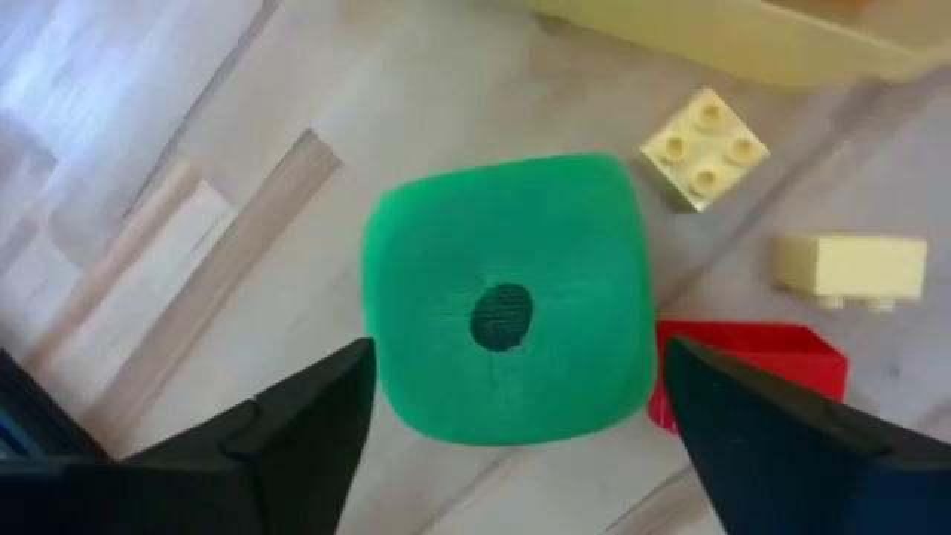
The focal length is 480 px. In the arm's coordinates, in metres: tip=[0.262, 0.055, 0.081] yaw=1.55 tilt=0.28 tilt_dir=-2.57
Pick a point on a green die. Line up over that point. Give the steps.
Green die: at (505, 303)
Going straight down, the gripper lands at: (528, 336)
Offset right in the picture ≈ -0.006 m
Offset up in the picture ≈ 0.008 m
Picture right, in the arm's axes = (cos(yaw), sin(yaw)) = (cos(1.55), sin(1.55)) = (0.021, 1.000)
Picture up, in the arm's axes = (-sin(yaw), cos(yaw)) = (-1.000, 0.021)
Move = offset right · picture right + offset up · picture up = -0.006 · (0.021, 1.000) + 0.008 · (-1.000, 0.021) = (-0.008, -0.006) m
Goal = tip + move = (0.262, 0.055) + (-0.008, -0.006) = (0.254, 0.049) m
Length of the move = √((-0.008)² + (-0.006)²) = 0.010 m
Lined up before moving (within 0.02 m)? 0.010 < 0.02, so yes
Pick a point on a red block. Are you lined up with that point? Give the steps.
Red block: at (804, 367)
Going straight down, the gripper lands at: (528, 336)
Offset right in the picture ≈ 0.091 m
Offset up in the picture ≈ -0.020 m
Picture right, in the arm's axes = (cos(yaw), sin(yaw)) = (cos(1.55), sin(1.55)) = (0.021, 1.000)
Picture up, in the arm's axes = (-sin(yaw), cos(yaw)) = (-1.000, 0.021)
Move = offset right · picture right + offset up · picture up = 0.091 · (0.021, 1.000) + (-0.020) · (-1.000, 0.021) = (0.022, 0.091) m
Goal = tip + move = (0.262, 0.055) + (0.022, 0.091) = (0.284, 0.146) m
Length of the move = √(0.022² + 0.091²) = 0.094 m
Lined up (within 0.02 m)? 0.094 ≥ 0.02, so no
